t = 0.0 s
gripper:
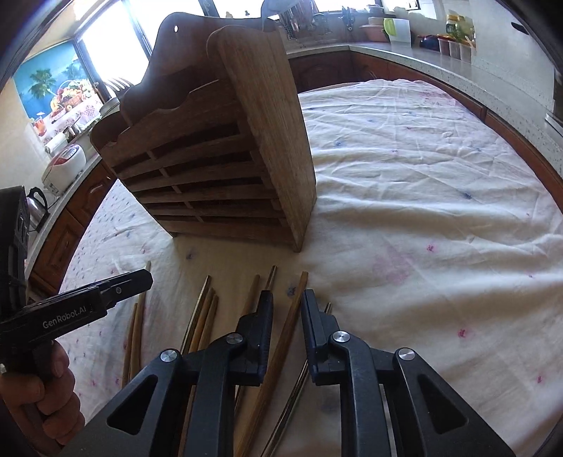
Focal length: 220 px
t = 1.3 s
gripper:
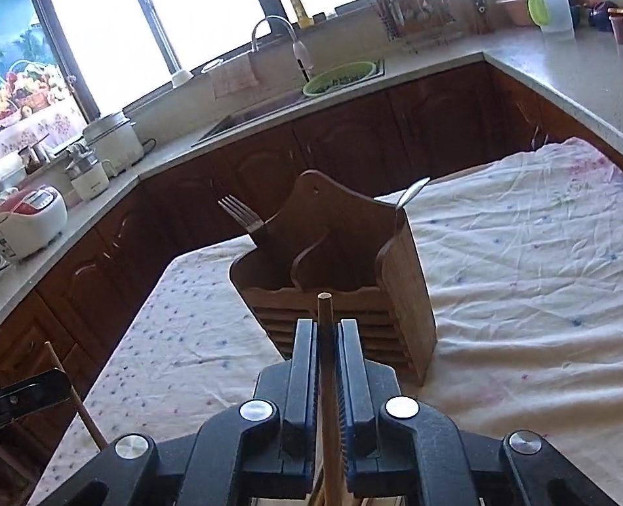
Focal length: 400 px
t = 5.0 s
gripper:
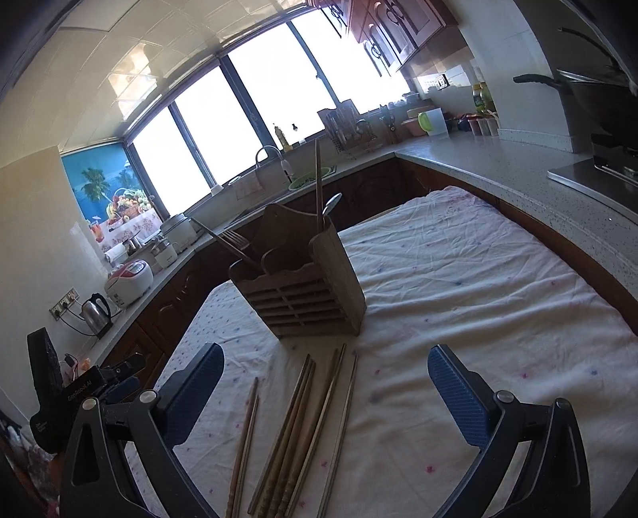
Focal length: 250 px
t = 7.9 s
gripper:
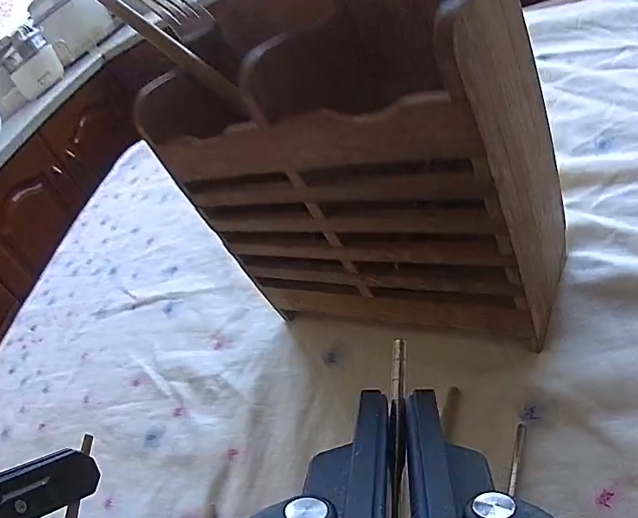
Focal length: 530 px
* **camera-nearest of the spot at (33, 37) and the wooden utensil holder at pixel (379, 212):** the wooden utensil holder at pixel (379, 212)
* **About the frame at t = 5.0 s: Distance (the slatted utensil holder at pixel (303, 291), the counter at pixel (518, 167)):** 52.2 centimetres
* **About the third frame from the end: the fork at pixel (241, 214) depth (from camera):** 38.0 centimetres
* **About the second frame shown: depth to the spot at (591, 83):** 57.8 centimetres
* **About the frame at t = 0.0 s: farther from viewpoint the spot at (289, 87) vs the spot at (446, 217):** the spot at (446, 217)
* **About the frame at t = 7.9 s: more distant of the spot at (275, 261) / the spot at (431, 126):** the spot at (275, 261)
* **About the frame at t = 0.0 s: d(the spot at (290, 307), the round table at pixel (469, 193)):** 17.5 centimetres
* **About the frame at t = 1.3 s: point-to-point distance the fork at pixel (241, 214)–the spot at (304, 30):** 159.4 centimetres
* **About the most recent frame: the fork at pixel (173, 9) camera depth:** 22.6 centimetres
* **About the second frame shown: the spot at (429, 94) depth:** 122.4 centimetres
